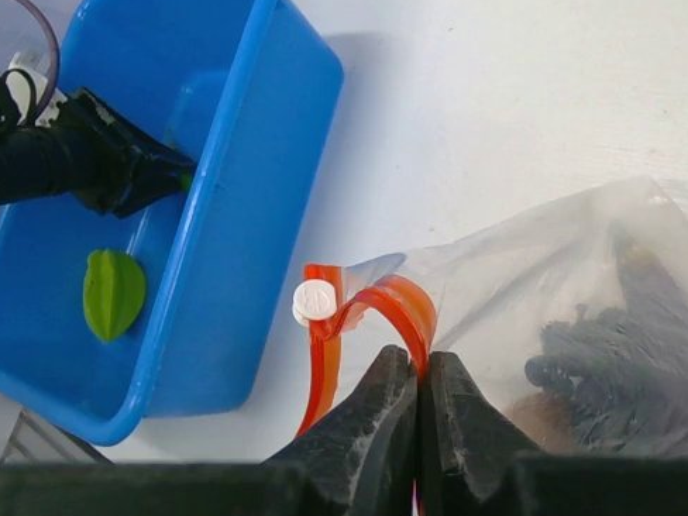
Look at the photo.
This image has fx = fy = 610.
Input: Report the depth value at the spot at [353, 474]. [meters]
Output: Somewhere near 0.07 m.
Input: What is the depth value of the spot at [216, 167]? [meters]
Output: 0.45 m or so.
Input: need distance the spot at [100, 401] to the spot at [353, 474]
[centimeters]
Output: I'd say 49 cm.
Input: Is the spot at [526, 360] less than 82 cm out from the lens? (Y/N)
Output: Y.
